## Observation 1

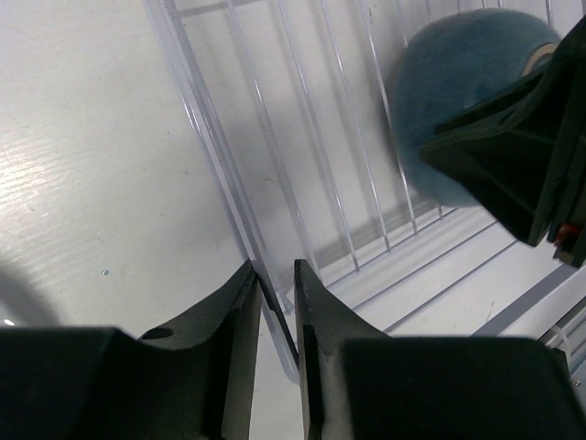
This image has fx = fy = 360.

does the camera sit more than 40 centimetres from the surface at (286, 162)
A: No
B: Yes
A
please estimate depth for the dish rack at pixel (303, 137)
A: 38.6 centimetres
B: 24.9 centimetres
B
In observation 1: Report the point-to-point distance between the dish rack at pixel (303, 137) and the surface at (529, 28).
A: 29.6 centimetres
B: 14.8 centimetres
B
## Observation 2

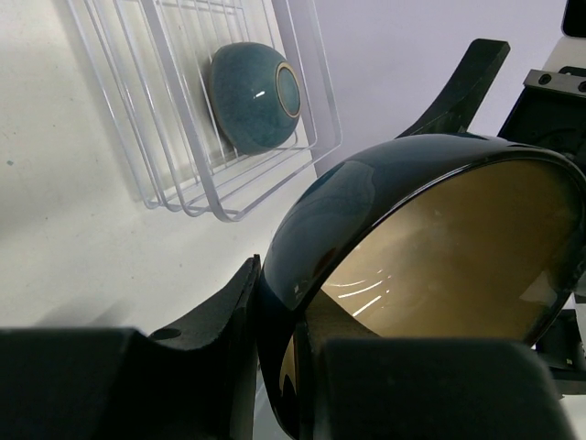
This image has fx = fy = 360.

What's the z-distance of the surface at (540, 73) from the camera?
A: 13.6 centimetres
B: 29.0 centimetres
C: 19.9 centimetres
C
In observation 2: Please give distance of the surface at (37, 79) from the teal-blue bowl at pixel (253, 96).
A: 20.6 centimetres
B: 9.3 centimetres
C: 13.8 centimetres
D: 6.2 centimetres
A
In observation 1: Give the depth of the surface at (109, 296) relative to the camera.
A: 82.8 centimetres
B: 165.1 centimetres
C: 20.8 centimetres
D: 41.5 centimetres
C
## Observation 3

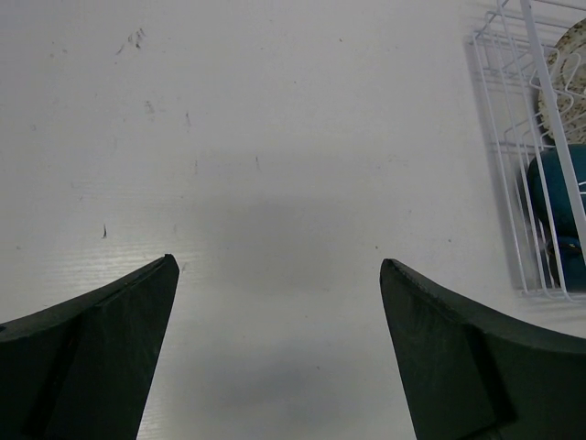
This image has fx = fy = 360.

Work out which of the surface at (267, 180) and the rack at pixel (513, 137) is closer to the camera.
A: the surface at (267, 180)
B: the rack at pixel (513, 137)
A
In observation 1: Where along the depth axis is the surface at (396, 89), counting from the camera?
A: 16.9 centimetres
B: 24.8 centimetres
B
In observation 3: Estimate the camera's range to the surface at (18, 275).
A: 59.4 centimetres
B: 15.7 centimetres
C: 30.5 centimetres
C
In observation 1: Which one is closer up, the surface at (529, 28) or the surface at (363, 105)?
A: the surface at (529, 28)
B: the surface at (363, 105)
A
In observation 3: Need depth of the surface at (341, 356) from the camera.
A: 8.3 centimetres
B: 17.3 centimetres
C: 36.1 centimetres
C
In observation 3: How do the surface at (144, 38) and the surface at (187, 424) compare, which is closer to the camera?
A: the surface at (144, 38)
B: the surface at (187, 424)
B
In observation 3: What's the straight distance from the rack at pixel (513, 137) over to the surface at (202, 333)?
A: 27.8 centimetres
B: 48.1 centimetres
B
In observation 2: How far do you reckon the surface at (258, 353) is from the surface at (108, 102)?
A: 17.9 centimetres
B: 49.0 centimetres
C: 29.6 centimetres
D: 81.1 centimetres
C
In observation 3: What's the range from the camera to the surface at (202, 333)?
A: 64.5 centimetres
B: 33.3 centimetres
B
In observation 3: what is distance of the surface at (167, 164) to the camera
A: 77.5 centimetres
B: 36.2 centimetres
B
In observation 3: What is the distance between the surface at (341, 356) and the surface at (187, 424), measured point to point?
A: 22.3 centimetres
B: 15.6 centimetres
B
